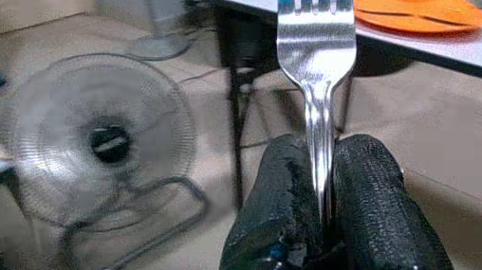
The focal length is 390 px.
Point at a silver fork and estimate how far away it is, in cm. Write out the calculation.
Pixel: (316, 35)
Edges: (279, 63), (353, 63)
Span in pixels = 353 − 279 = 74 px
True span ≈ 2.1 cm
Depth = focal length × true span / span in pixels = 390 × 2.1 / 74 = 11.1 cm
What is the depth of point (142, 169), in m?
0.92
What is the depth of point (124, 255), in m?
0.96
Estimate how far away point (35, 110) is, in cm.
82.2
